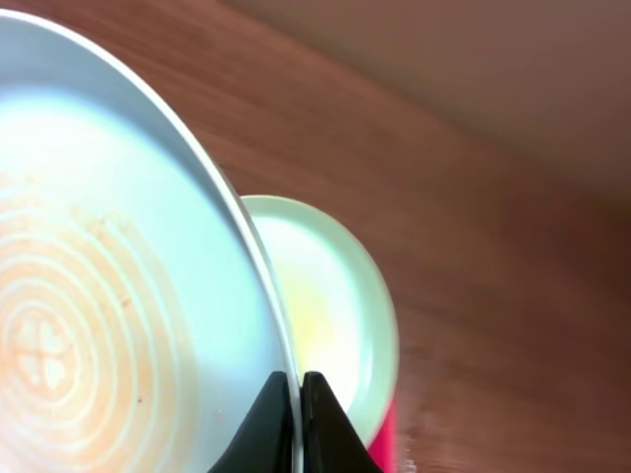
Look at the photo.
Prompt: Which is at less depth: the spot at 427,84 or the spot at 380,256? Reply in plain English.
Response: It's the spot at 380,256.

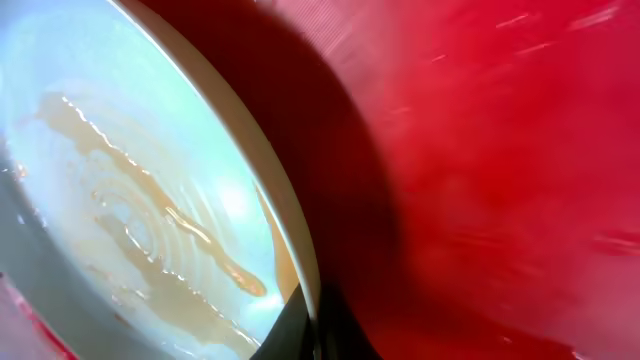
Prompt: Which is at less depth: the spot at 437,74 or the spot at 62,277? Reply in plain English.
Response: It's the spot at 437,74.

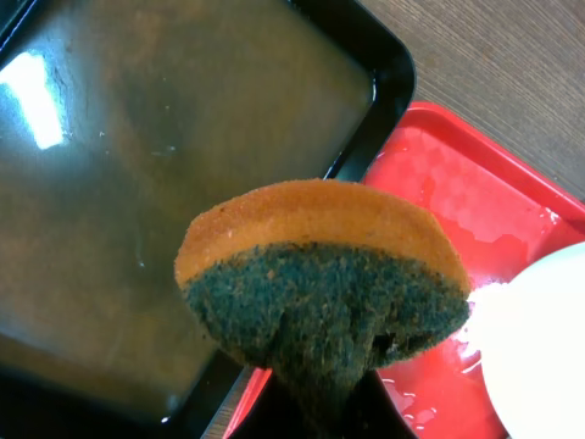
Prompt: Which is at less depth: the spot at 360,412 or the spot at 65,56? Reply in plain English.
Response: It's the spot at 360,412.

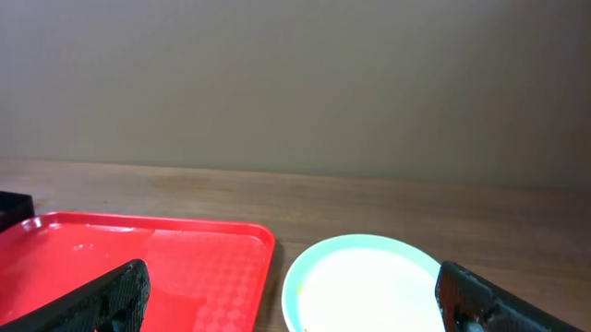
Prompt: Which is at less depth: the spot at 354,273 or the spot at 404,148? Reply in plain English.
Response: It's the spot at 354,273.

